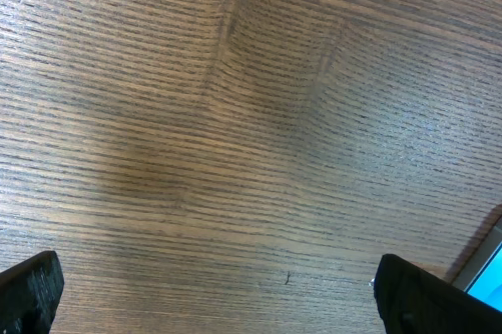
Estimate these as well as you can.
Q: What's the distance between the gripper's fingertips and the phone seen at [500, 277]? Answer in cm.
A: 14.9 centimeters.
